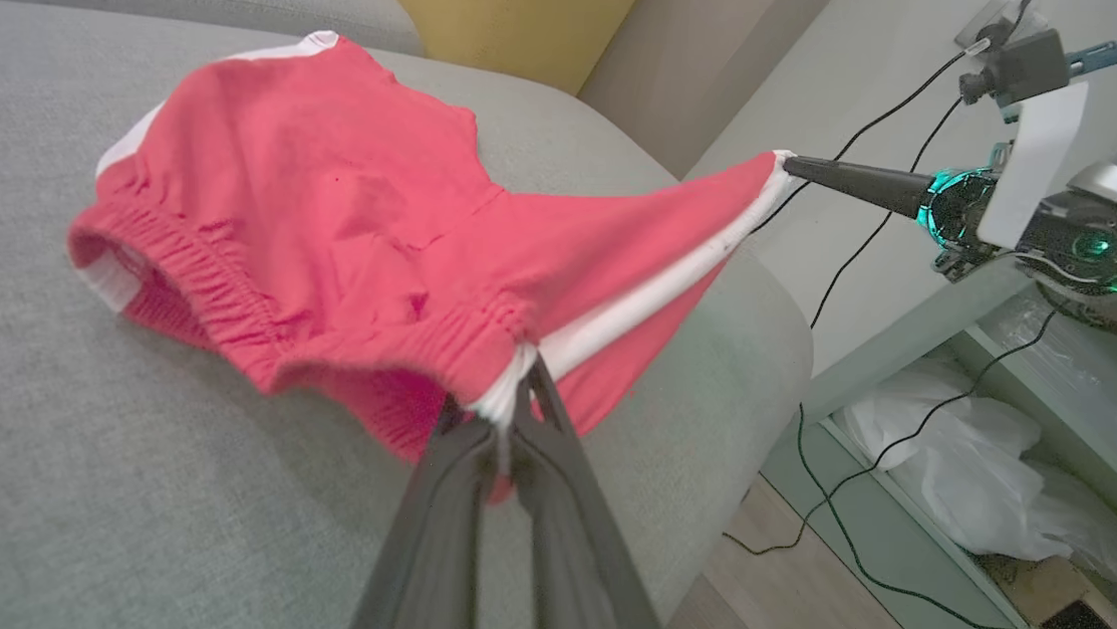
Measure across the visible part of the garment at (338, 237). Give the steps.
Actual span ≈ 21.2 cm
Endpoints: (96, 174), (678, 326)
Span in pixels = √((678 − 96)² + (326 − 174)²) = 602 px
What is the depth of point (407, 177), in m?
0.29
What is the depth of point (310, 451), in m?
0.18
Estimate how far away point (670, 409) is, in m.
0.30
